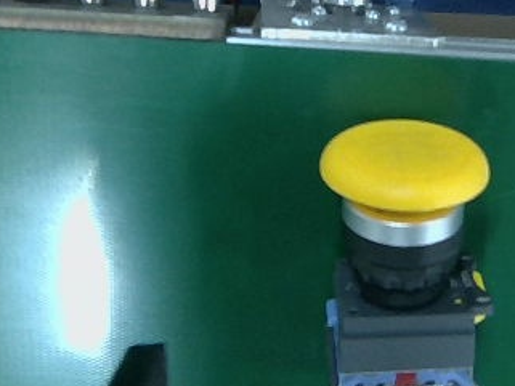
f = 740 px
| end effector line-up move for the yellow button (mm) | right 6; up 37 |
| gripper advance needed to reach the yellow button (mm) | 24 |
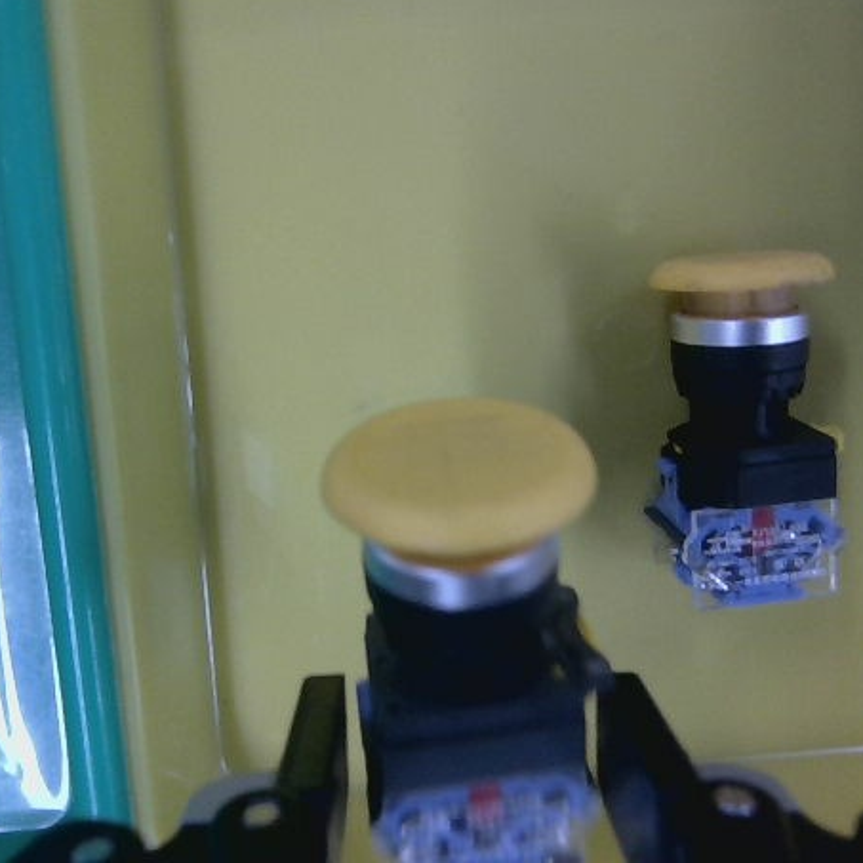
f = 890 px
| end effector line-up move for the yellow-capped button @ 460,482 (mm) | left 4; up 49 |
